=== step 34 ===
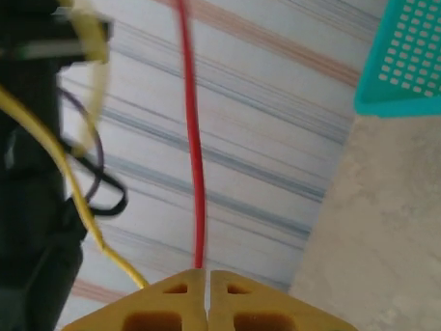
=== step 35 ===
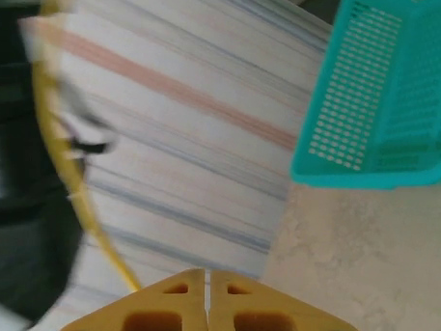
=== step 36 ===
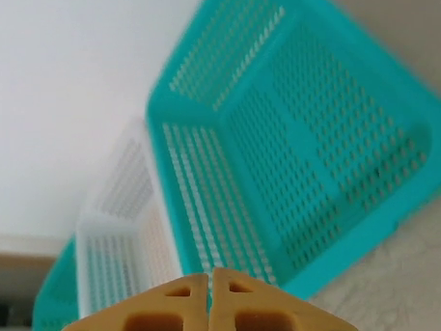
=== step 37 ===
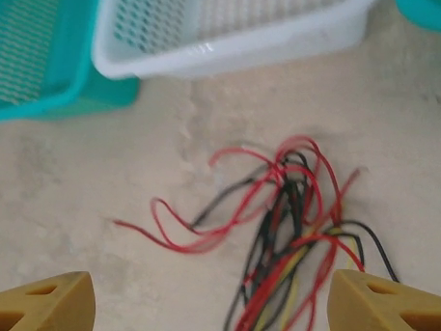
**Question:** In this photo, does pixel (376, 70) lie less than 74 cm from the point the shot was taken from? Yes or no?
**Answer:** yes

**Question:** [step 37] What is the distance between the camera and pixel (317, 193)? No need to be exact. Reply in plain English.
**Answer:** 30 cm, roughly.

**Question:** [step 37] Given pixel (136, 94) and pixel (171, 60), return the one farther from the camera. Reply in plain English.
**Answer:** Pixel (136, 94), by depth.

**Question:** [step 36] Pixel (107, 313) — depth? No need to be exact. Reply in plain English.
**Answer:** 7 cm or so.

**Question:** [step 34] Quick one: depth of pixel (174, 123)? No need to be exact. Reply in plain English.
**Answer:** Approximately 66 cm.

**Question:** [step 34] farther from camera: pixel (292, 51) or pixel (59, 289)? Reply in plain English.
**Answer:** My answer is pixel (292, 51).

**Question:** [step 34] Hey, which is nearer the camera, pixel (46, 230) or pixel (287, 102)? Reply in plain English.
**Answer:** Pixel (46, 230), by the look of it.

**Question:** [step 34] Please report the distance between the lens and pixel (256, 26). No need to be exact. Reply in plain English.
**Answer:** 66 cm from the camera.

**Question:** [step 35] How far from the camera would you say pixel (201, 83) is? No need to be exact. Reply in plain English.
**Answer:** The depth is 76 cm.

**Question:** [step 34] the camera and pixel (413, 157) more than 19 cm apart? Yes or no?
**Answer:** yes

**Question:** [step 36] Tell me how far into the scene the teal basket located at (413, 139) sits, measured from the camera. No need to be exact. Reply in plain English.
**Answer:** It's roughly 32 cm from the lens.

